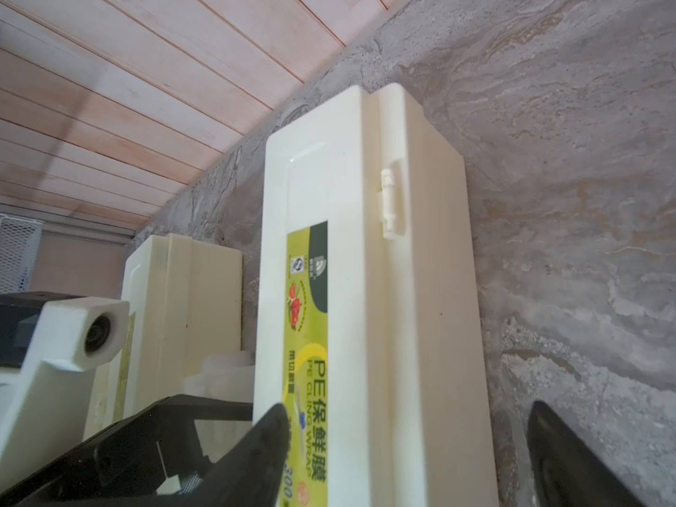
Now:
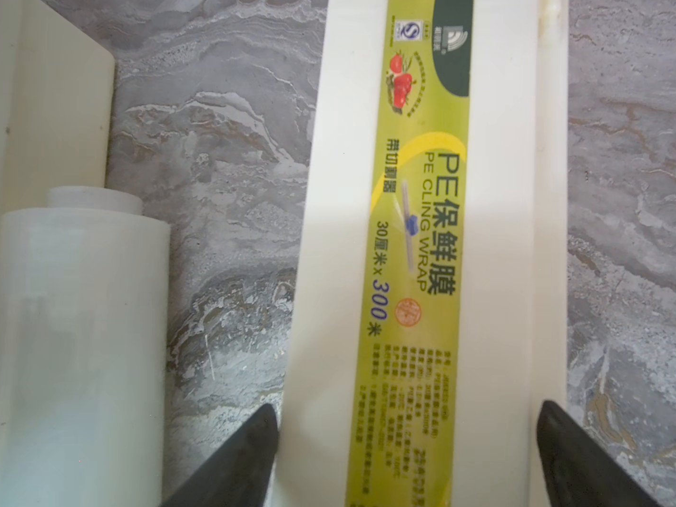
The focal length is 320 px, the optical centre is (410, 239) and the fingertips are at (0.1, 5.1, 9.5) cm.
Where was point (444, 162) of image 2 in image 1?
[317, 367]
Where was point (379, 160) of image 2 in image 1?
[285, 368]
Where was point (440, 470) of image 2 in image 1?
out of view
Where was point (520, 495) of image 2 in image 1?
out of view
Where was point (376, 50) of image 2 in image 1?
[282, 283]
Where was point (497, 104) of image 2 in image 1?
[341, 318]
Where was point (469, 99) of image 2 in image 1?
[327, 315]
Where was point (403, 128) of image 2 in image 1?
[296, 341]
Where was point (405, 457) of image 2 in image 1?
out of view
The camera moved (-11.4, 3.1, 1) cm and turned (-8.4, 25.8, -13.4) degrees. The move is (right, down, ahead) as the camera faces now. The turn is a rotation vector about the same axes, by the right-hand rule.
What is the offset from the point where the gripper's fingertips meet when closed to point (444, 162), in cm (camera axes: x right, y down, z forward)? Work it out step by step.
In image 1: (317, 367)
Lens distortion: small
With the camera's turn undone = (317, 367) rotated by (8.4, -25.8, 13.4) degrees = (101, 295)
Parallax in x = 101 - 444 = -343 px
Pixels from centre = 101 - 410 = -309 px
Depth = (focal length × move right - pixels from centre × move ahead) / parallax = (320 × (-11.4) - (-309) × 1) / (-343) = (-3648 - (-309)) / (-343) = -3339 / (-343) = 9.7 cm
Right of the camera = (x - centre x) × depth / focal length = (444 - 410) × 9.7 / 320 = 1.0 cm
Down from the camera = (y - centre y) × depth / focal length = (162 - 239) × 9.7 / 320 = -2.3 cm
From the fingertips = (right, down, depth) - fingertips = (1.0, -2.3, 9.7) - (0.1, 5.1, 9.5) = (0.9, -7.4, 0.2) cm
If I closed now, would that point be between the fingertips? no
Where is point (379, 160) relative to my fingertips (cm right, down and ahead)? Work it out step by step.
In image 1: (285, 368)
Lens distortion: small
With the camera's turn undone = (285, 368) rotated by (8.4, -25.8, 13.4) degrees = (45, 291)
Parallax in x = 45 - 379 = -334 px
Pixels from centre = 45 - 410 = -365 px
Depth = (focal length × move right - pixels from centre × move ahead) / parallax = (320 × (-11.4) - (-365) × 1) / (-334) = (-3648 - (-365)) / (-334) = -3283 / (-334) = 9.8 cm
Right of the camera = (x - centre x) × depth / focal length = (379 - 410) × 9.8 / 320 = -0.9 cm
Down from the camera = (y - centre y) × depth / focal length = (160 - 239) × 9.8 / 320 = -2.4 cm
From the fingertips = (right, down, depth) - fingertips = (-0.9, -2.4, 9.8) - (0.1, 5.1, 9.5) = (-1.0, -7.5, 0.3) cm
If I closed now, would that point be between the fingertips? no
